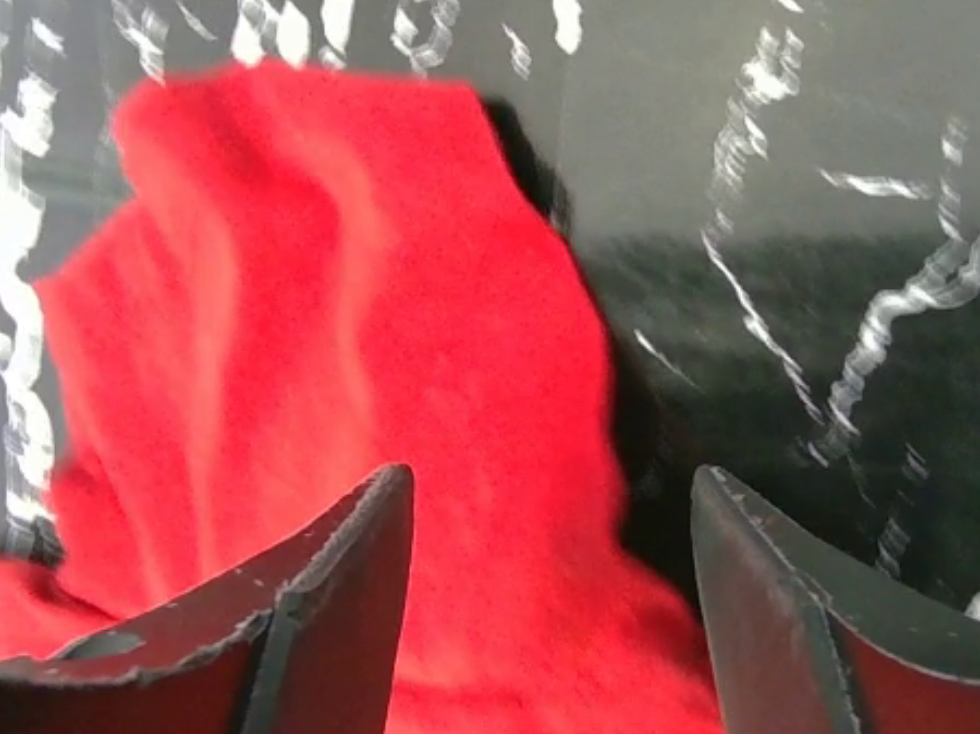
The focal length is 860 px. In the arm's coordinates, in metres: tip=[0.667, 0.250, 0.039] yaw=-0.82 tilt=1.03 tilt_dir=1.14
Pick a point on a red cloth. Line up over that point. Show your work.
Red cloth: pixel (325, 292)
Going straight down, the gripper lands at: (582, 483)
Gap right in the image ≈ -0.064 m
Gap up in the image ≈ 0.041 m
Image right, in the arm's axes = (cos(yaw), sin(yaw)) = (cos(-0.82), sin(-0.82)) = (0.682, -0.731)
Image up, in the arm's axes = (-sin(yaw), cos(yaw)) = (0.731, 0.682)
Move = gap right * image right + gap up * image up = -0.064 * (0.682, -0.731) + 0.041 * (0.731, 0.682) = (-0.014, 0.075) m
New position = tip + move = (0.667, 0.250) + (-0.014, 0.075) = (0.653, 0.325) m
Length of the move = sqrt((-0.014)^2 + 0.075^2) = 0.076 m
Already lined up (within 0.02 m)? 0.076 >= 0.02, so no
